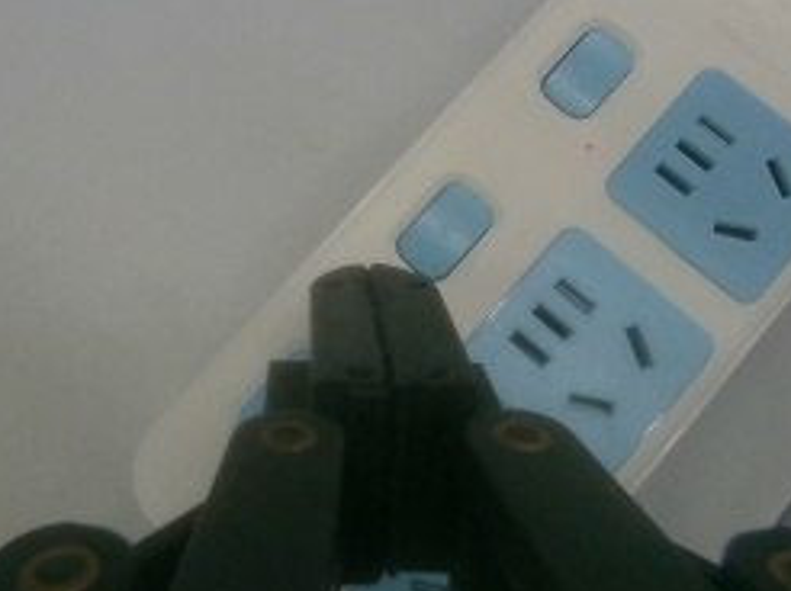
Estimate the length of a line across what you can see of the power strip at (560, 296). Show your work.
Actual size ≈ 7.0 cm
Opposite edges: (409, 155), (693, 420)
Size in the image = √((693 - 409)² + (420 - 155)²) = 388 px
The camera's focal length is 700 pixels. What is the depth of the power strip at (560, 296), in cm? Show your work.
Depth = focal length · actual size / size in the image = 700 · 7.0 / 388 = 12.6 cm
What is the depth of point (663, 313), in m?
0.126
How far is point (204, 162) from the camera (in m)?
0.165
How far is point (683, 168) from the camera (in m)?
0.131
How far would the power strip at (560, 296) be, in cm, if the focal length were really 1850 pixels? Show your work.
Depth = focal length · actual size / size in the image = 1850 · 7.0 / 388 = 33.4 cm
